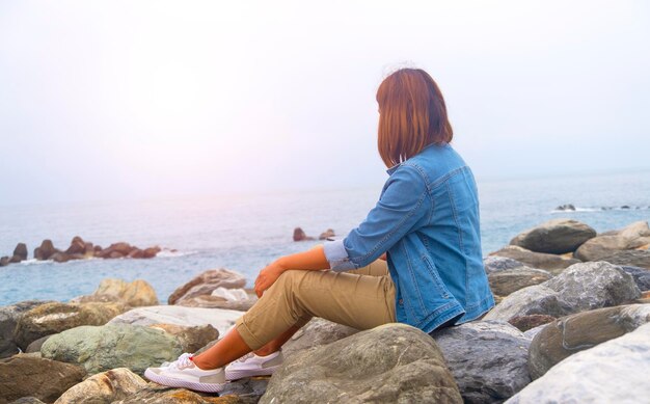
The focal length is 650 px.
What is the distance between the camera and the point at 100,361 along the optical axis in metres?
6.86

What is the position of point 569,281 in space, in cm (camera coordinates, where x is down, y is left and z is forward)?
(89, -272, 728)

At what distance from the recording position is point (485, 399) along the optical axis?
12.9 ft

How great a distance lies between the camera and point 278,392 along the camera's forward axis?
3709 mm

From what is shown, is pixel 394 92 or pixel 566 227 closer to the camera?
pixel 394 92

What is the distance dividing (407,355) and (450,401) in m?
0.37

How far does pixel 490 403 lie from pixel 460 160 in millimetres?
1539

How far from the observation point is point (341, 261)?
165 inches

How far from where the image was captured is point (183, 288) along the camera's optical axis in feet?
58.4

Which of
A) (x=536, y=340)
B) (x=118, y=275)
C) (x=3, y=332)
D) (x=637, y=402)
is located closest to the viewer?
(x=637, y=402)

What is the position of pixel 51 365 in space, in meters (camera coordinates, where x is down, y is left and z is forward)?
(1.58, 2.65, 6.32)

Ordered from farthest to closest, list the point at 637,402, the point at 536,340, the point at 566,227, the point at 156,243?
1. the point at 156,243
2. the point at 566,227
3. the point at 536,340
4. the point at 637,402

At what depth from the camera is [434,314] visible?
4078 millimetres

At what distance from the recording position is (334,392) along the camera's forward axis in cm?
341

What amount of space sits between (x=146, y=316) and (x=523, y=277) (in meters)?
5.42

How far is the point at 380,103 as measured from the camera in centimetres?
429

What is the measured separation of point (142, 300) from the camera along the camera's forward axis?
51.3 feet

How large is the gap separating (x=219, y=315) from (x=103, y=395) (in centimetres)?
487

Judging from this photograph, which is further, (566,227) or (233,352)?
(566,227)

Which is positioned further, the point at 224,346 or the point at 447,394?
the point at 224,346

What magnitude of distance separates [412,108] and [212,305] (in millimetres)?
8820

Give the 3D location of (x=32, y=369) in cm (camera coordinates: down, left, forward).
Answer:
(160, 279, 624)

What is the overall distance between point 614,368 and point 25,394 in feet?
17.5
